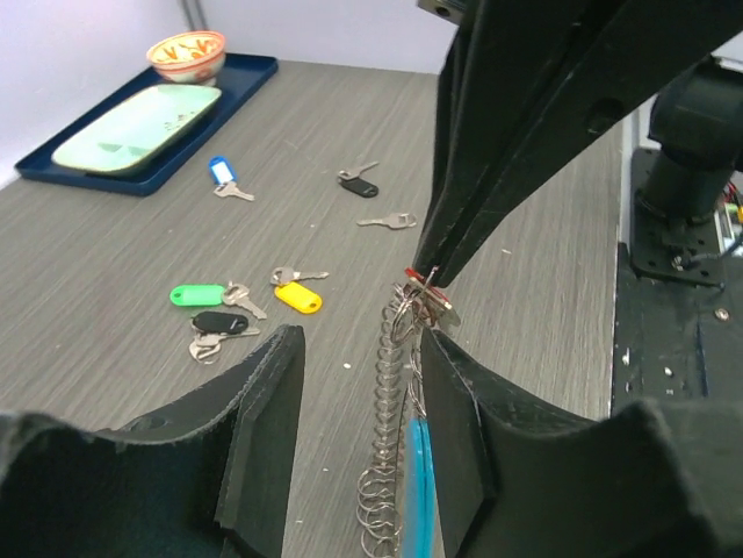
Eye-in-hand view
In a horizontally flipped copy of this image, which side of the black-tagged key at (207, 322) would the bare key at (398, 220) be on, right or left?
left

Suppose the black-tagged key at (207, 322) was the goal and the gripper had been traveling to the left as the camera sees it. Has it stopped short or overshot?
stopped short

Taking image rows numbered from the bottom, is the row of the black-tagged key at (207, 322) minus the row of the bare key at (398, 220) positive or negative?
negative

